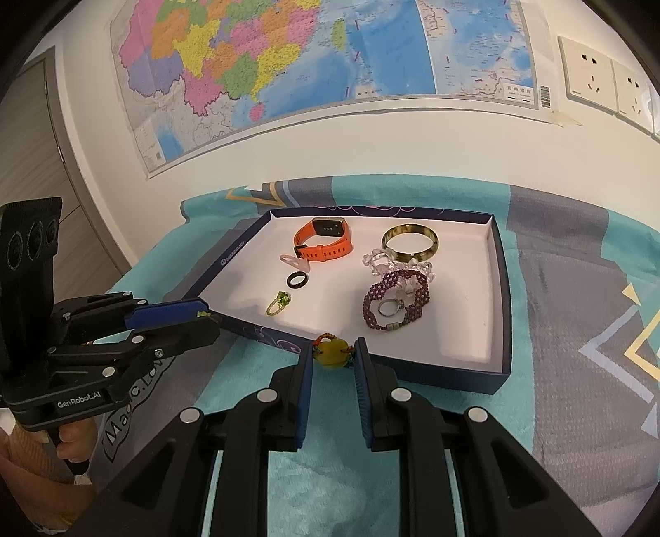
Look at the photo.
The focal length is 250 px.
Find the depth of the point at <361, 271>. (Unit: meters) About 0.252 meters
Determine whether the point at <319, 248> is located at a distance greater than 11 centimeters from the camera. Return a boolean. True
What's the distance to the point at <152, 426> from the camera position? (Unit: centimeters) About 16.2 centimeters
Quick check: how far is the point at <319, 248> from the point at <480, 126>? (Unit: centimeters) About 25.4 centimeters
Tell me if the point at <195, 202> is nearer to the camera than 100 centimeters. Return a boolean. True
